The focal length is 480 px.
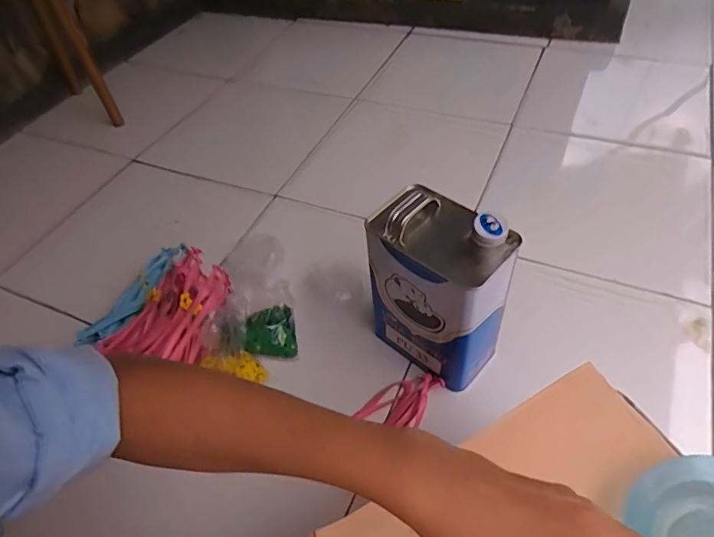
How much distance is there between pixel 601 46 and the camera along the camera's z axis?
4.125ft

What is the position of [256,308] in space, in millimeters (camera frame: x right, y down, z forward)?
(-159, 63, 756)

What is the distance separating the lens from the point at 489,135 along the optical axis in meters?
1.120

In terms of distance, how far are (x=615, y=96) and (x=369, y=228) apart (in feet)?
4.302

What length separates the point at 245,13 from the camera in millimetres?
1497

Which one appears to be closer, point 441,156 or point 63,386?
point 63,386

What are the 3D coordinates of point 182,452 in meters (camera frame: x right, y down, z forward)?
(-0.097, 0.102, 0.266)

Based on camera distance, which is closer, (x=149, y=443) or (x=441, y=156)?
(x=149, y=443)

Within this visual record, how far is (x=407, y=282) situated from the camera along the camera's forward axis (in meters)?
0.588

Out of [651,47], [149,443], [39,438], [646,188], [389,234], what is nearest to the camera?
[39,438]

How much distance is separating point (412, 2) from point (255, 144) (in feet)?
2.016

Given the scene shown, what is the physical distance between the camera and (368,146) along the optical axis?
1.068m

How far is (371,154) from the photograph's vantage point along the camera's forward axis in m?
1.077

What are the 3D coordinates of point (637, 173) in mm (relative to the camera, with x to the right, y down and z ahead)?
(736, -249, 1263)

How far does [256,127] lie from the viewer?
3.960ft

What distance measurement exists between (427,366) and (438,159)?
60.2 cm

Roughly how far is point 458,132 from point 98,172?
829mm

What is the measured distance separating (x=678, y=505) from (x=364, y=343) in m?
0.481

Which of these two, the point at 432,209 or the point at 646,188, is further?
the point at 646,188

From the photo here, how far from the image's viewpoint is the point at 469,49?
50.29 inches

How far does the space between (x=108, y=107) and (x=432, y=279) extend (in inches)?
40.44

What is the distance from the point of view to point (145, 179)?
105.8cm

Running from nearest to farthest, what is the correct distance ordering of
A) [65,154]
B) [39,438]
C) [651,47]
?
[39,438], [65,154], [651,47]
